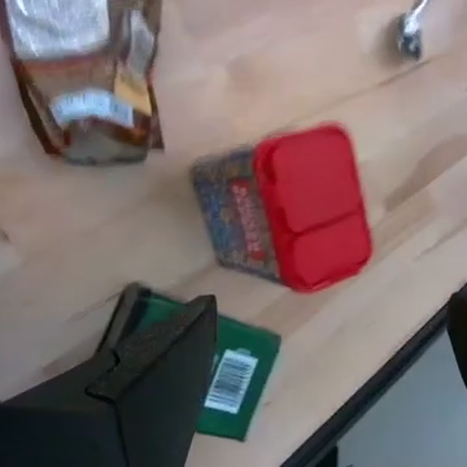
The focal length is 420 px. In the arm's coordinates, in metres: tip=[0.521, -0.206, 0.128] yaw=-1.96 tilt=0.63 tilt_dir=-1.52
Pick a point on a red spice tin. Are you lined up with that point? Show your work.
Red spice tin: at (279, 190)
Spot straight below the gripper: (173, 254)
Offset right in the image ≈ 0.017 m
Offset up in the image ≈ 0.032 m
Image right, in the arm's axes = (cos(yaw), sin(yaw)) = (cos(-1.96), sin(-1.96)) = (-0.379, -0.925)
Image up, in the arm's axes = (-sin(yaw), cos(yaw)) = (0.925, -0.379)
Move = offset right × image right + offset up × image up = 0.017 × (-0.379, -0.925) + 0.032 × (0.925, -0.379) = (0.023, -0.028) m
Goal = tip + move = (0.521, -0.206) + (0.023, -0.028) = (0.544, -0.234) m
Distance to move = √(0.023² + (-0.028)²) = 0.036 m
Lined up (within 0.02 m)? 0.036 ≥ 0.02, so no
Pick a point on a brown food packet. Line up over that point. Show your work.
Brown food packet: at (82, 40)
Spot straight below the gripper: (173, 254)
Offset right in the image ≈ -0.041 m
Offset up in the image ≈ 0.097 m
Image right, in the arm's axes = (cos(yaw), sin(yaw)) = (cos(-1.96), sin(-1.96)) = (-0.379, -0.925)
Image up, in the arm's axes = (-sin(yaw), cos(yaw)) = (0.925, -0.379)
Move = offset right × image right + offset up × image up = -0.041 × (-0.379, -0.925) + 0.097 × (0.925, -0.379) = (0.105, 0.001) m
Goal = tip + move = (0.521, -0.206) + (0.105, 0.001) = (0.626, -0.205) m
Distance to move = √(0.105² + 0.001²) = 0.105 m
Lined up to begin with (within 0.02 m)? 0.105 ≥ 0.02, so no
